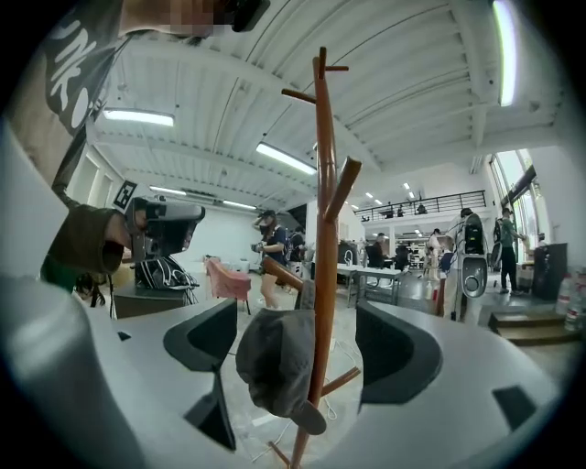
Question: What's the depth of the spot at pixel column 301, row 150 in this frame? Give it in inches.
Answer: 91.9

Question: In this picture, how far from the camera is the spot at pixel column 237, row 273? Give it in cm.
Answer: 225.0

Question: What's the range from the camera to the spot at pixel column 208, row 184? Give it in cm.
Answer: 374.3

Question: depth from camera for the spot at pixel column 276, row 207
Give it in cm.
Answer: 487.0

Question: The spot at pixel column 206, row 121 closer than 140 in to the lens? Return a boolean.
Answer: True

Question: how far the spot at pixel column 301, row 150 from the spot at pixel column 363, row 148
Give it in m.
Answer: 1.106

